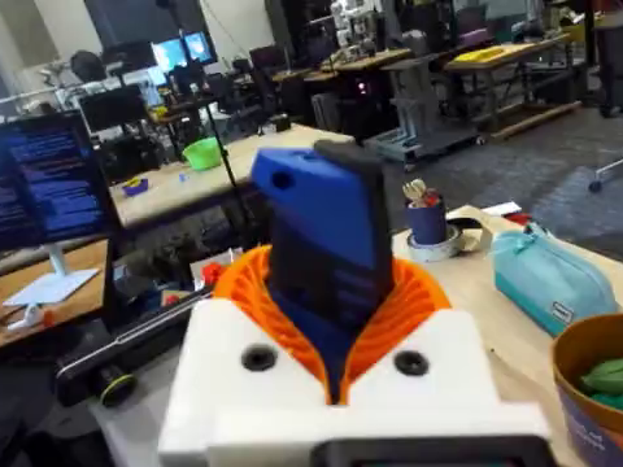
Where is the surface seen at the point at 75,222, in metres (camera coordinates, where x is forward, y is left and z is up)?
(1.193, 0.587, 0.028)

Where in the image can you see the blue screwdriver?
(321, 221)

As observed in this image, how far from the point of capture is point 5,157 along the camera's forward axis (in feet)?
3.706

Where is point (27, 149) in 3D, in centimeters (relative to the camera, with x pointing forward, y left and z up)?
(112.7, 66.8, 19.8)

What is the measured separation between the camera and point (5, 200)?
116.4cm

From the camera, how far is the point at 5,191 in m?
1.156

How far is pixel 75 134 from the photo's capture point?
3.683 feet

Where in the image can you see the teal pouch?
[554, 278]

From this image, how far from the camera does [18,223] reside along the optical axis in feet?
3.887

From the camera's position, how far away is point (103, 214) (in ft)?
3.908

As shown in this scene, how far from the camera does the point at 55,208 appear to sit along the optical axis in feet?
3.864

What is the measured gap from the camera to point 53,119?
43.63 inches

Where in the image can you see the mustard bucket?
(600, 391)
